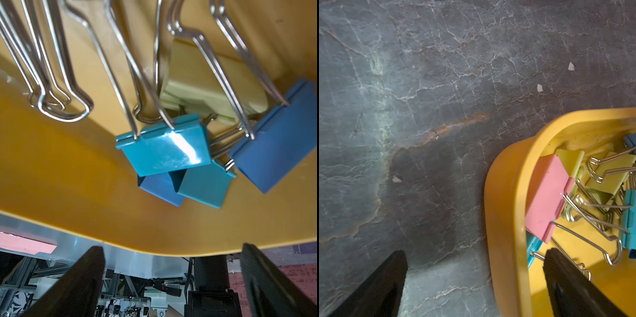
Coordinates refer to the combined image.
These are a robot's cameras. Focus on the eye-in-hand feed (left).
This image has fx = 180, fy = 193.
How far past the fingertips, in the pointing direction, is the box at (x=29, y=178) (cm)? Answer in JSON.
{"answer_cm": 2.7}
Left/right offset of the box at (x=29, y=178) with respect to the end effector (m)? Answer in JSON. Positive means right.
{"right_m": -0.086}
